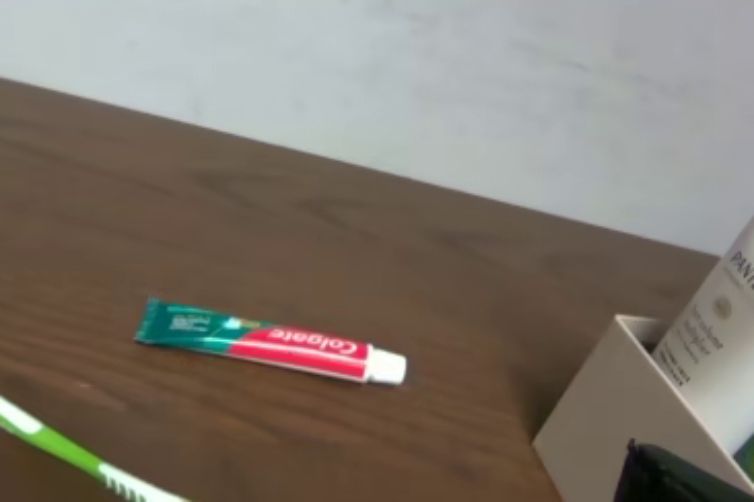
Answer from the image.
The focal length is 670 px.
Q: An arrow drawn on the photo from the toothpaste at [268, 338] to the toothbrush at [145, 490] points which way horizontally, right or left?
A: left
Q: Is the list [the toothpaste at [268, 338], the toothbrush at [145, 490]] already sorted by image x from smallest to largest, with x growing rightward?
A: no
Q: Discarding the one that sits higher in the picture, which of the toothpaste at [268, 338] or the toothbrush at [145, 490] is kept?
A: the toothbrush
